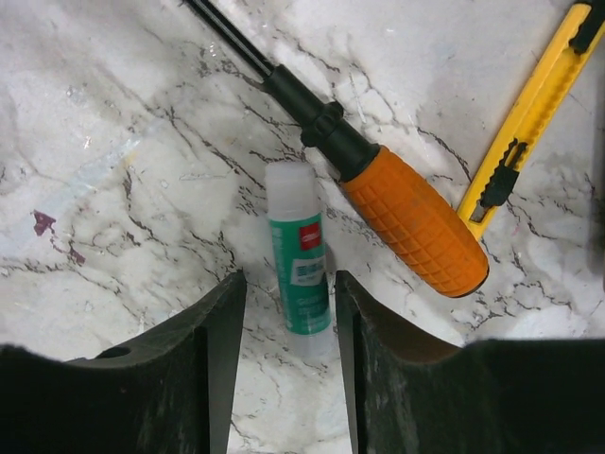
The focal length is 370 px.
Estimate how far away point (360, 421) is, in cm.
8.3
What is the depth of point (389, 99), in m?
0.135
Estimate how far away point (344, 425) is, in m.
0.191
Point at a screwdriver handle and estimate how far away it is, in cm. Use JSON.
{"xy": [400, 205], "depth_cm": 12.6}
